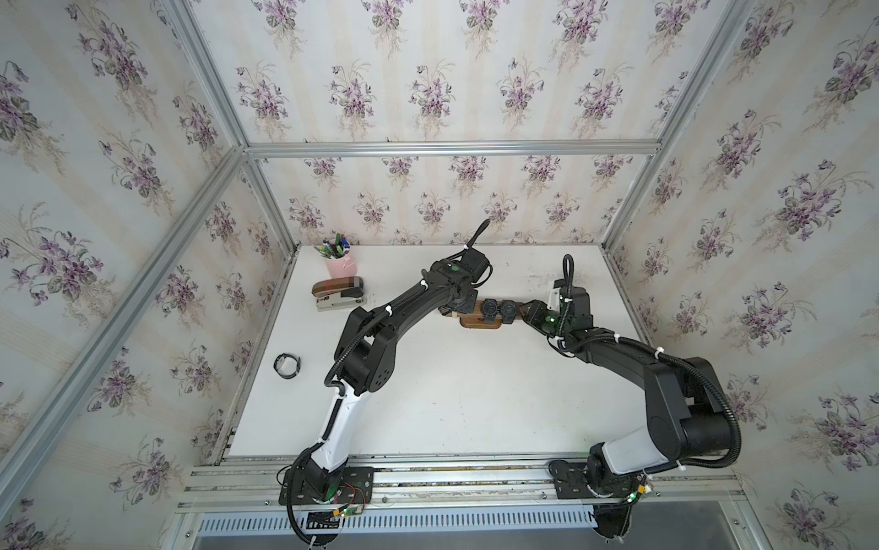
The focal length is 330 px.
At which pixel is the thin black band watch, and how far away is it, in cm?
(279, 360), 89.9 cm
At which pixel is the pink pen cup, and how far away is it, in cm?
(344, 266), 104.9 cm
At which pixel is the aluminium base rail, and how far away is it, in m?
(508, 479), 0.755 m
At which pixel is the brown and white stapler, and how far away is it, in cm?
(341, 293), 102.2 cm
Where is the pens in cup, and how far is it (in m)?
(337, 249), 1.034 m
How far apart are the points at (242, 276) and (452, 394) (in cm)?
68.6
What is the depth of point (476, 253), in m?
0.762
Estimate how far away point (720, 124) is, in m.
0.780
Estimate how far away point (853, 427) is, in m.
0.552
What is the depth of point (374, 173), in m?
1.055
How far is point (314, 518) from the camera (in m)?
0.714
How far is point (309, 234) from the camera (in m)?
1.209
